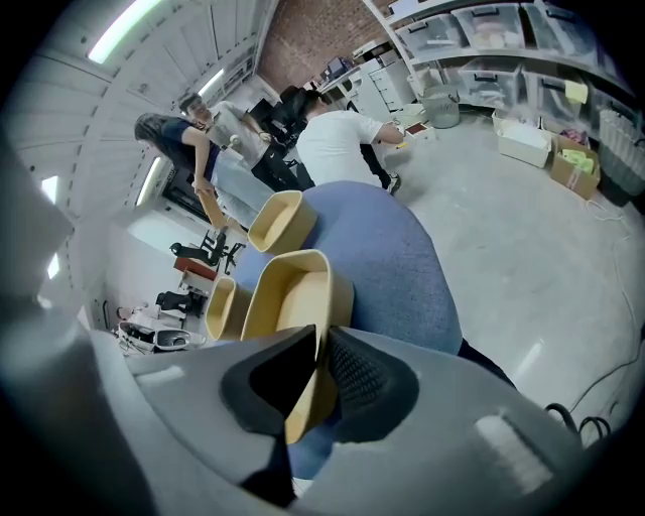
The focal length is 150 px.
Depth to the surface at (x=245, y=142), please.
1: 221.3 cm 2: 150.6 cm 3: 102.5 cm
3: 102.5 cm
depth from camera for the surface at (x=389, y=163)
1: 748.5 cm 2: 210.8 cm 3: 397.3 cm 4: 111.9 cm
4: 111.9 cm
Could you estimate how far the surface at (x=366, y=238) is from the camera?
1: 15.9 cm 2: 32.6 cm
1: 15.9 cm
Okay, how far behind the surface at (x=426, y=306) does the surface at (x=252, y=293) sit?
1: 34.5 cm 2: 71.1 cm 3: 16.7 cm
3: 16.7 cm
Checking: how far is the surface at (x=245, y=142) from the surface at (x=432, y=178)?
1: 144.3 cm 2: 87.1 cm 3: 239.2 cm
1: 144.3 cm
